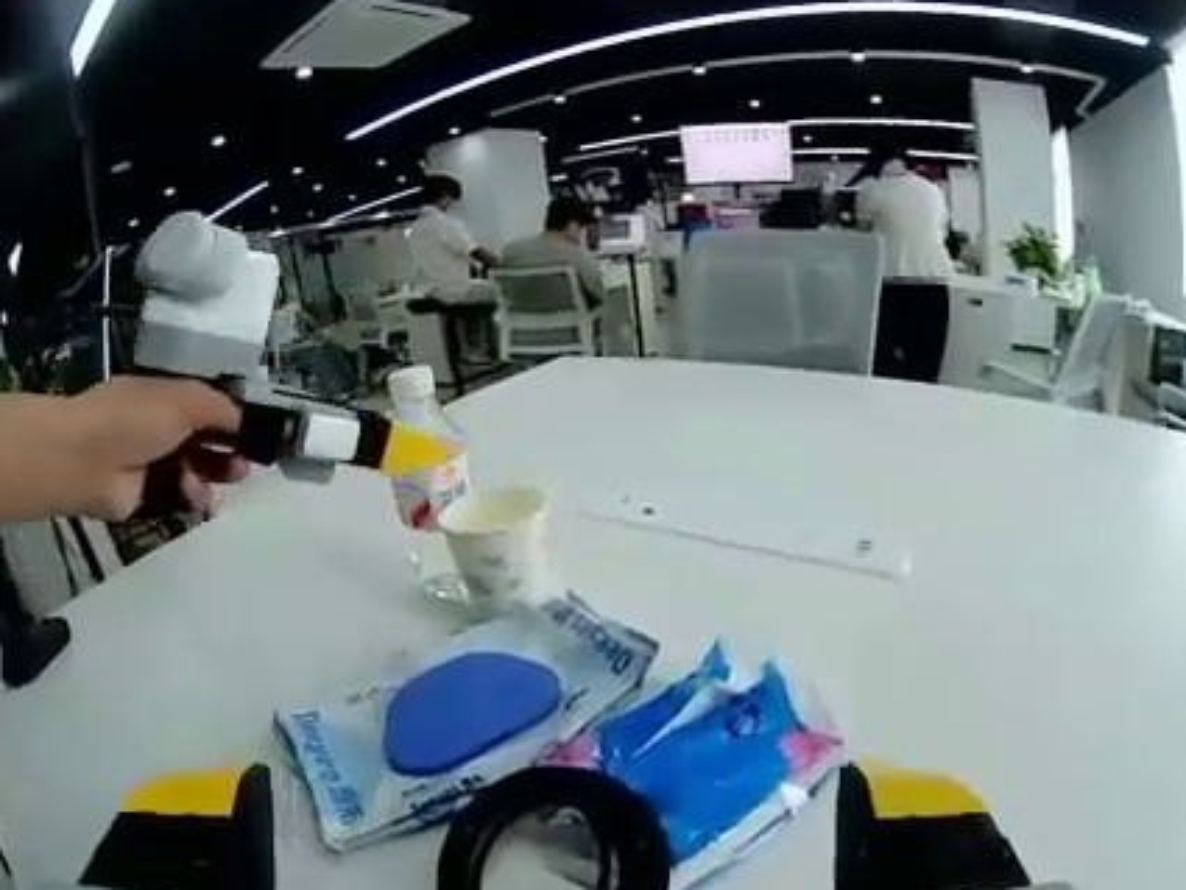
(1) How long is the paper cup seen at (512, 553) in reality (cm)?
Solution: The actual length of the paper cup seen at (512, 553) is close to 9.4 cm.
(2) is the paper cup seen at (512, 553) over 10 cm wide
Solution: No.
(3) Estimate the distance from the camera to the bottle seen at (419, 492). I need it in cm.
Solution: In camera coordinates, the bottle seen at (419, 492) has a depth of 42.9 cm.
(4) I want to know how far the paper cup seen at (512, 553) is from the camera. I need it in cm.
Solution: The paper cup seen at (512, 553) has a depth from the camera of 40.1 cm.
